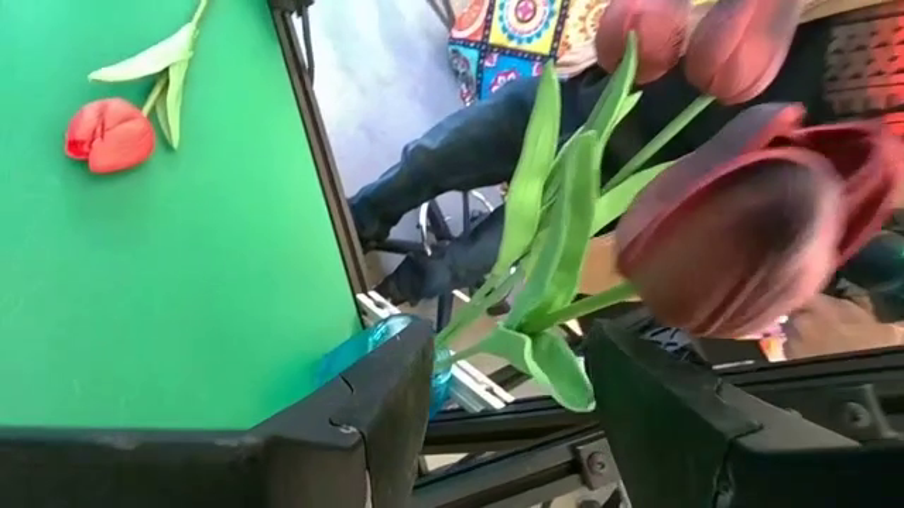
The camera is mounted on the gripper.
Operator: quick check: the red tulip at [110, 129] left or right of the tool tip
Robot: left
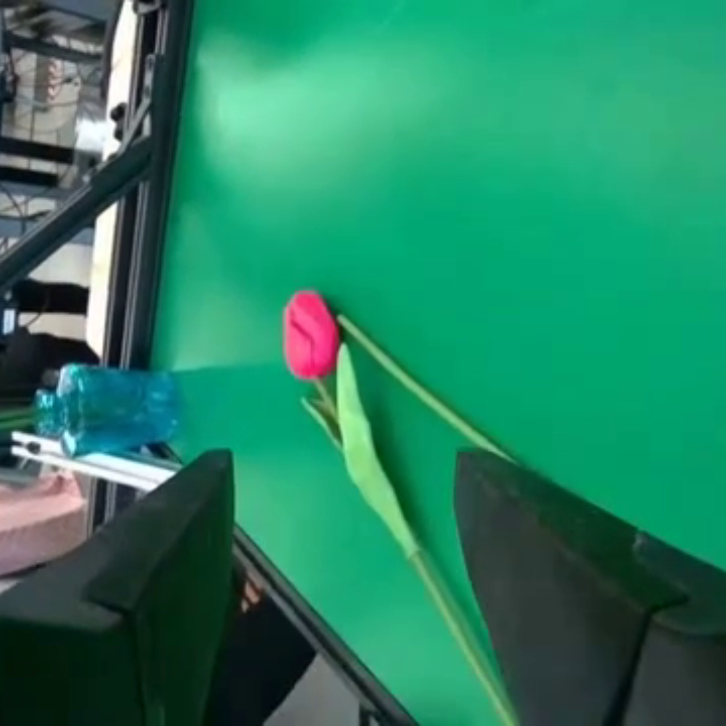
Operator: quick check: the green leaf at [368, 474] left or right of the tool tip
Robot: right
